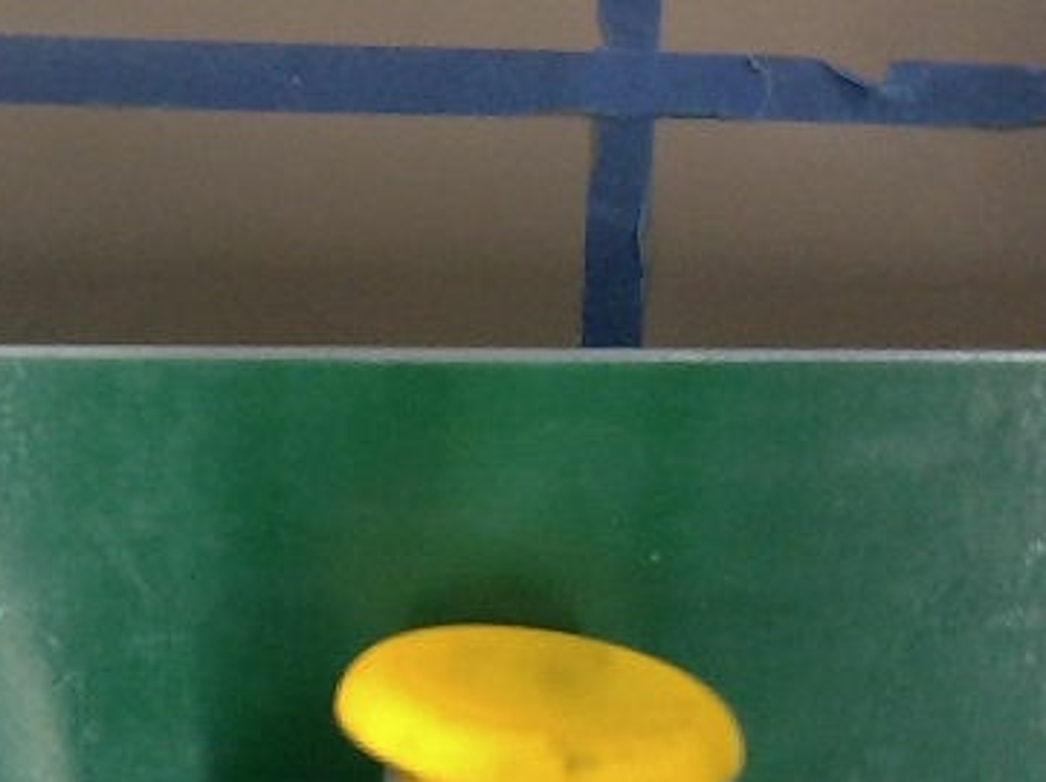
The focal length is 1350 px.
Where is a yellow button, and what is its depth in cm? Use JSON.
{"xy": [540, 737], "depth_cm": 13.5}
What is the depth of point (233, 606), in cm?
15.2
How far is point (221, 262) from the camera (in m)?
0.210
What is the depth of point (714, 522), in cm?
15.3
